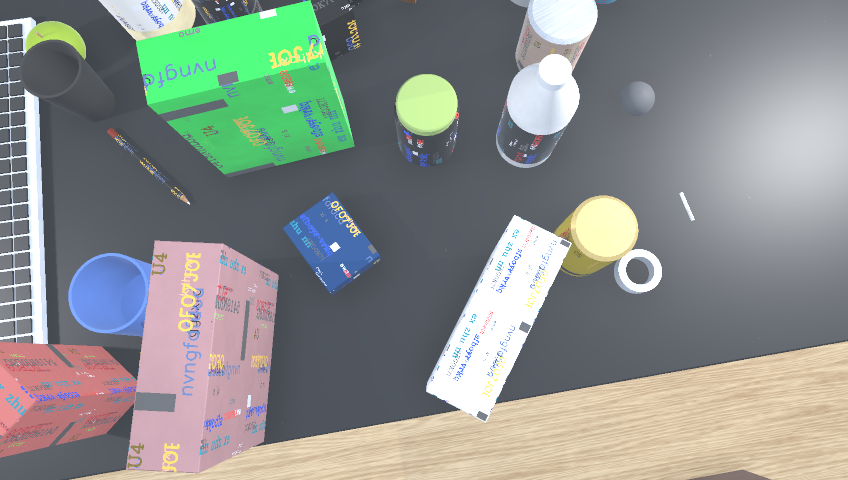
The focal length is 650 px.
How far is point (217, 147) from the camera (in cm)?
67.4
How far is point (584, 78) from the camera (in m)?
0.789
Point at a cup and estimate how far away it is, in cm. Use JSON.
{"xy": [58, 72], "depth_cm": 74.3}
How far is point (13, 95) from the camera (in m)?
0.774
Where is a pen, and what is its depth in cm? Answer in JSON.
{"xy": [147, 165], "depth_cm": 76.5}
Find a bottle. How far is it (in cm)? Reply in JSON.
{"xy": [537, 111], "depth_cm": 62.5}
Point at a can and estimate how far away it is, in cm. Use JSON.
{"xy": [555, 30], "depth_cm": 68.2}
